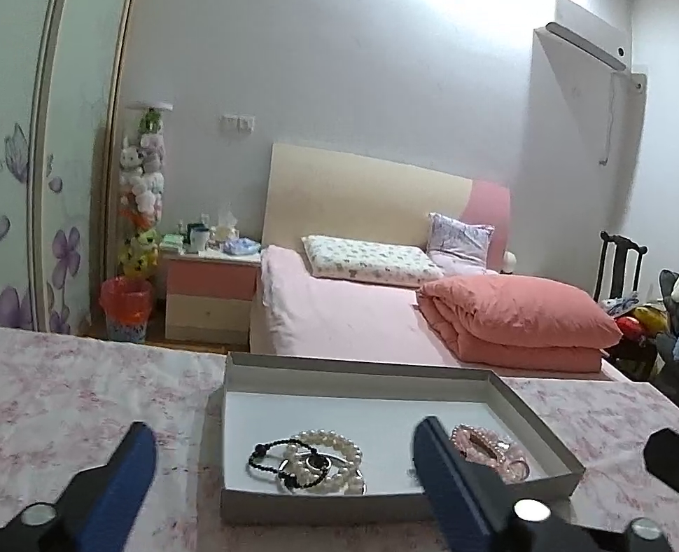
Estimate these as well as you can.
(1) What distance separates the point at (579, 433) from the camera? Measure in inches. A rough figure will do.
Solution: About 18 inches.
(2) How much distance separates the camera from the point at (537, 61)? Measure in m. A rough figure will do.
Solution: About 2.47 metres.
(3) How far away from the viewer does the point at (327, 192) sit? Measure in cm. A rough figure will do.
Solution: About 233 centimetres.
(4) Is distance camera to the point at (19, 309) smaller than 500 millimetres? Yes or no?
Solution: No.
